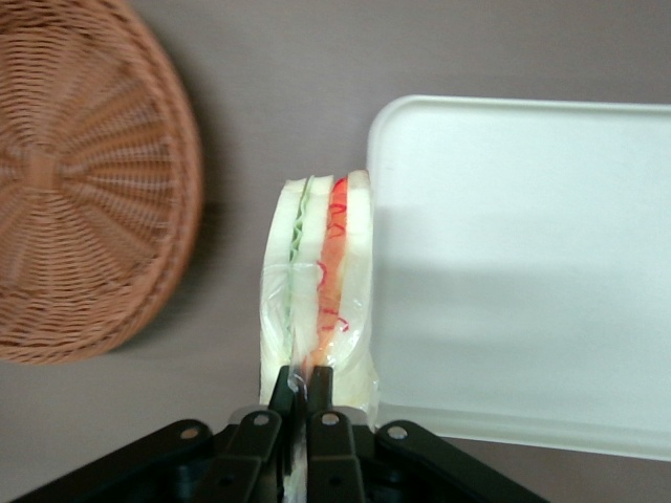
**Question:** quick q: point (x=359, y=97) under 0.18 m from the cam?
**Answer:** no

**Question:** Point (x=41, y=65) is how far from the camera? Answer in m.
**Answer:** 0.311 m.

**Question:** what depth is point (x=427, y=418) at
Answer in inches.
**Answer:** Its depth is about 13.3 in.

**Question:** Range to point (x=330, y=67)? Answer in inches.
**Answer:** Close to 11.9 in.

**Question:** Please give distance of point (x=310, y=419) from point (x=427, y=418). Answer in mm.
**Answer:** They're about 253 mm apart.

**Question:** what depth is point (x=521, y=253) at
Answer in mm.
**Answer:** It's about 310 mm away.

